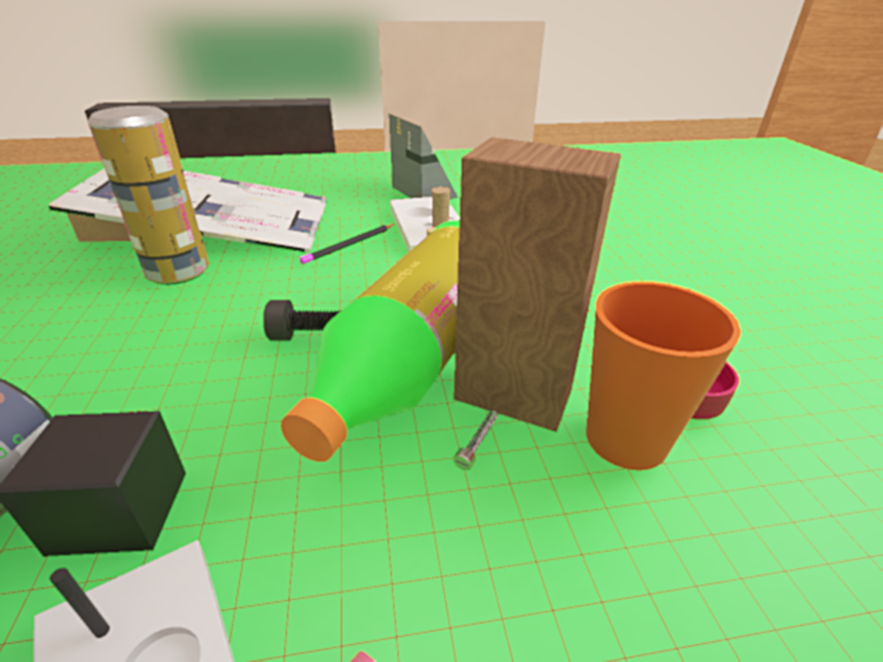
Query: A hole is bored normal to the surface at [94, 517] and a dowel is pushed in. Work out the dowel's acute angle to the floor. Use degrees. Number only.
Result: 0
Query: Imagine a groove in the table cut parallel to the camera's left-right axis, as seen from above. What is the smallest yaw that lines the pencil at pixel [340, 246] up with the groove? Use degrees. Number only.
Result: 48
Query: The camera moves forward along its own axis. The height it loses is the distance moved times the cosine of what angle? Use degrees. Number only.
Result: 55
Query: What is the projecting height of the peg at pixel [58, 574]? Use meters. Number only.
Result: 0.04
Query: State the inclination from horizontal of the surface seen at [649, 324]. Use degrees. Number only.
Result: 83
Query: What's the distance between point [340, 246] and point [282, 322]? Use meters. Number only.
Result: 0.16
